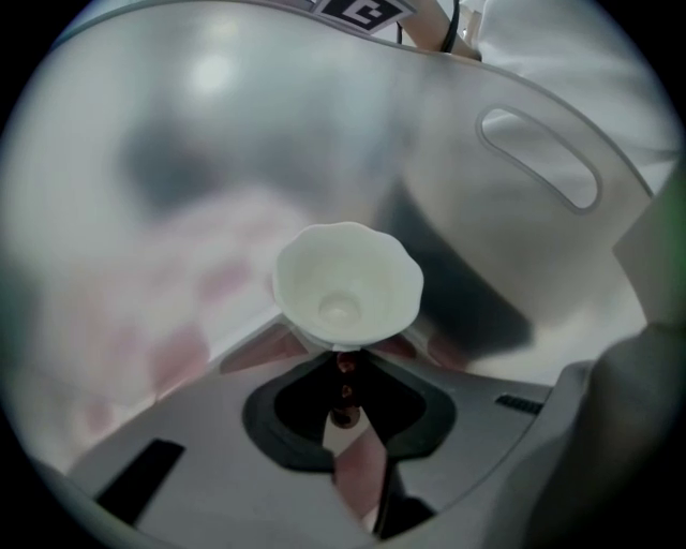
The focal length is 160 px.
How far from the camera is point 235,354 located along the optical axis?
135 millimetres

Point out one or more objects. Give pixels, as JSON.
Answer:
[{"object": "small white cup", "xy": [344, 283]}, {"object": "basket", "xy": [472, 182]}]

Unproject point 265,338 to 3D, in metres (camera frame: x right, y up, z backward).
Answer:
(-0.082, -0.070, -0.151)

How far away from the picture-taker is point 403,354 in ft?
0.533

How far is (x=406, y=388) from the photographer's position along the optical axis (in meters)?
0.060

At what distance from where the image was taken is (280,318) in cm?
16.6

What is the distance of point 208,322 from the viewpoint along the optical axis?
0.482 ft

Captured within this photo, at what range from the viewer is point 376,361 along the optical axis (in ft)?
0.270

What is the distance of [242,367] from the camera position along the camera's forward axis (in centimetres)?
12.9

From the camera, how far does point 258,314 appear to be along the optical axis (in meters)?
0.165

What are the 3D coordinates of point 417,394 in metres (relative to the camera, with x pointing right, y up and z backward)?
(0.030, -0.051, -0.055)
